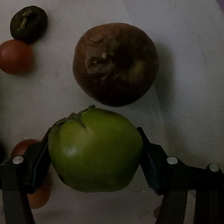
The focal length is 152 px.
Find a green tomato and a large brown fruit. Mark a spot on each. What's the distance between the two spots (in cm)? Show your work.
Green tomato: pixel (94, 151), depth ≈ 7.9 cm
Large brown fruit: pixel (115, 64), depth ≈ 9.2 cm
Difference in the image plane ≈ 5.1 cm
Depth difference = 9.2 − 7.9 = 1.3 cm
Distance = √(difference in the image plane² + depth difference²) = √(5.1² + 1.3²) = 5.3 cm
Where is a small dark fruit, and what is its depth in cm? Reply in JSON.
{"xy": [28, 23], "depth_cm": 12.6}
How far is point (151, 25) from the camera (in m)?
0.122
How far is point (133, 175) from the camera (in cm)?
8.7
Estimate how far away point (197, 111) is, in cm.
9.4
